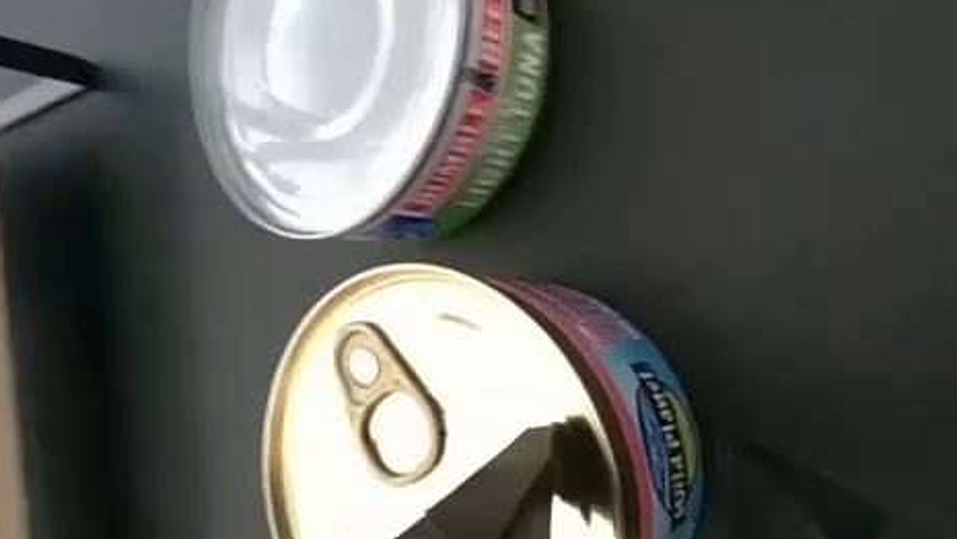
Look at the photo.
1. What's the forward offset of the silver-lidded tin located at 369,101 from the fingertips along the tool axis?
~4.9 centimeters
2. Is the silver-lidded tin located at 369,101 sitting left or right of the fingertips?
left
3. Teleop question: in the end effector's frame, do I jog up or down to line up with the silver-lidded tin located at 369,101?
up
